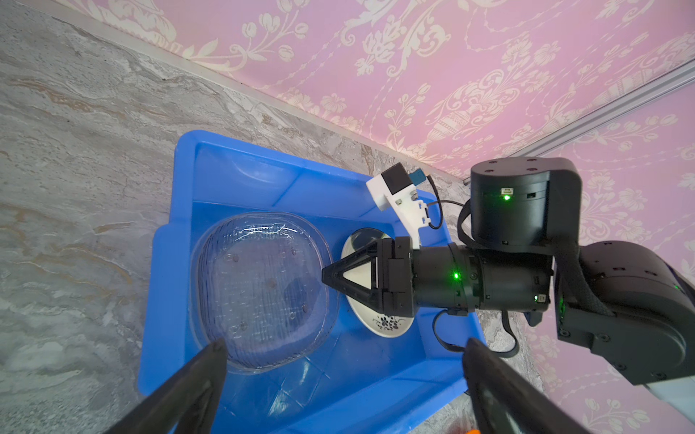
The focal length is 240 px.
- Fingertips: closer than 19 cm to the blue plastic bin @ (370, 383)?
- No.
